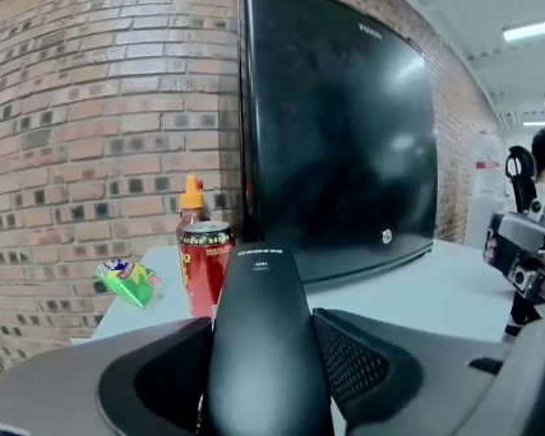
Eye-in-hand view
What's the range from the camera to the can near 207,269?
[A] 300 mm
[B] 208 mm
[B] 208 mm

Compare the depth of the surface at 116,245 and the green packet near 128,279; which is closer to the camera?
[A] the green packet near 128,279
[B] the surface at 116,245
[A] the green packet near 128,279

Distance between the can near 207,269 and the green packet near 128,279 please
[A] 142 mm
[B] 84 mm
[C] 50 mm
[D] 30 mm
[A] 142 mm

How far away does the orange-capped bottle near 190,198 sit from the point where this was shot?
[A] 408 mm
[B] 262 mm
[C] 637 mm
[B] 262 mm

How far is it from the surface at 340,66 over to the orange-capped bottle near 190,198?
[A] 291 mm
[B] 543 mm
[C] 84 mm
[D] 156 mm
[A] 291 mm

